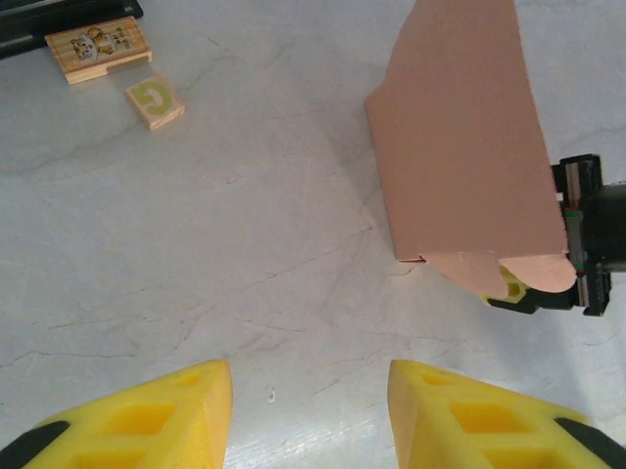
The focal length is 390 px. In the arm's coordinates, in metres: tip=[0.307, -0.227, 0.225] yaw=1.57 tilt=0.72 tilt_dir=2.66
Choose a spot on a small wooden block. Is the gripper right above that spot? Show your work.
Small wooden block: pixel (88, 53)
Going straight down, the gripper lands at: (203, 327)
Error right in the picture: about -0.087 m
Error up in the picture: about 0.187 m
Picture right, in the arm's axes = (cos(yaw), sin(yaw)) = (cos(1.57), sin(1.57)) = (0.001, 1.000)
Picture up, in the arm's axes = (-sin(yaw), cos(yaw)) = (-1.000, 0.001)
Move = error right * picture right + error up * picture up = -0.087 * (0.001, 1.000) + 0.187 * (-1.000, 0.001) = (-0.187, -0.087) m
Target = tip + move = (0.307, -0.227) + (-0.187, -0.087) = (0.120, -0.314) m
Distance to move = sqrt((-0.187)^2 + (-0.087)^2) = 0.206 m
Lined up (within 0.02 m)? 0.206 >= 0.02, so no
